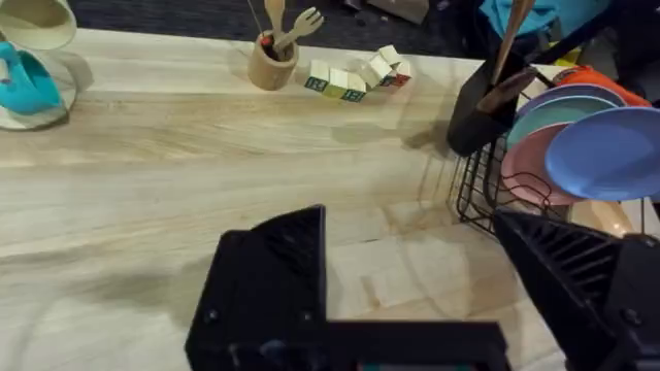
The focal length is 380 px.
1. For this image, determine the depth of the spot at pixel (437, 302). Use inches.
21.1 inches
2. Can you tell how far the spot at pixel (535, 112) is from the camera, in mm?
616 millimeters
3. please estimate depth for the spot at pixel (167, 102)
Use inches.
18.7 inches
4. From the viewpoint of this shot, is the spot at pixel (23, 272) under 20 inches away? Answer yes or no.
Yes
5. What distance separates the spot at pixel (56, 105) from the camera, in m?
0.380 meters
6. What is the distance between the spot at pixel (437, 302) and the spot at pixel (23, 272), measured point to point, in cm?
49.1 centimeters
